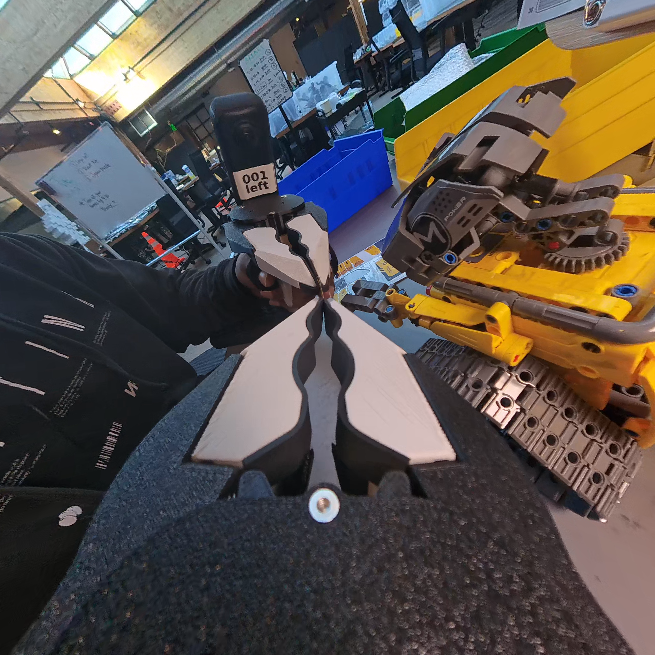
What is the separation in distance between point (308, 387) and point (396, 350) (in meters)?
0.22

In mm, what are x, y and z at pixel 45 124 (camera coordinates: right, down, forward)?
(-4913, -3534, 4788)

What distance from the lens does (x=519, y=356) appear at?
122 millimetres

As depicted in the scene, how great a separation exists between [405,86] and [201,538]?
15.552 ft

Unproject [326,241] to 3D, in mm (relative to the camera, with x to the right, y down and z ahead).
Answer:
(0, -67, 215)

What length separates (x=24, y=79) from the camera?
11.755 ft

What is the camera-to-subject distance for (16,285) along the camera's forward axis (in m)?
0.29

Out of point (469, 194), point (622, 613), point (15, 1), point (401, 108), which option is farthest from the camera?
point (15, 1)

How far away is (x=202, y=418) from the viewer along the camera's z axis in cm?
7.2

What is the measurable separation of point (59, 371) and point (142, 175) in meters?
2.90

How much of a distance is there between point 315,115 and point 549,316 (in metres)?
3.01

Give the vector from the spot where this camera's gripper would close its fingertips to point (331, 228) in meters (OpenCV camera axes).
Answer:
(0.009, -0.191, 0.414)

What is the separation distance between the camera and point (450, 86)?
19.44 inches

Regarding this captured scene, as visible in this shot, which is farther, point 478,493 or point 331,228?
point 331,228

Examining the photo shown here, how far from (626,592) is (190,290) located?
0.51 meters

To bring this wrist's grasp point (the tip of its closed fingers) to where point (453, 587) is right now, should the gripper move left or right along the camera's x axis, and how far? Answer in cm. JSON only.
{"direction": "right", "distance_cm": 1.9}

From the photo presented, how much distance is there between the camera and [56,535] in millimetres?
204

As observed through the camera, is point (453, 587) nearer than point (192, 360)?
Yes

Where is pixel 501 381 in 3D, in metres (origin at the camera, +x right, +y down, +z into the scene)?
(0.084, 0.026, 0.132)

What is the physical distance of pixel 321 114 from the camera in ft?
7.57

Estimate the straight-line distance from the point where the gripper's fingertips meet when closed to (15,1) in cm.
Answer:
614.5

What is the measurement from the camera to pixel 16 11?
3276 mm

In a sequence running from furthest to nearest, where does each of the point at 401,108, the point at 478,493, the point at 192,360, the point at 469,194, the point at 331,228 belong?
the point at 401,108 > the point at 192,360 > the point at 331,228 > the point at 469,194 > the point at 478,493

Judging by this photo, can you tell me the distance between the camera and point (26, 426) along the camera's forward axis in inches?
8.95

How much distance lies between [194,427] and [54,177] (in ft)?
11.44

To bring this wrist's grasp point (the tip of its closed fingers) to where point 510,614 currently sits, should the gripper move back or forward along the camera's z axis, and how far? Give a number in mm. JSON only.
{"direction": "back", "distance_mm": 113}

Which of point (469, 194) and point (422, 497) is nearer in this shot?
point (422, 497)
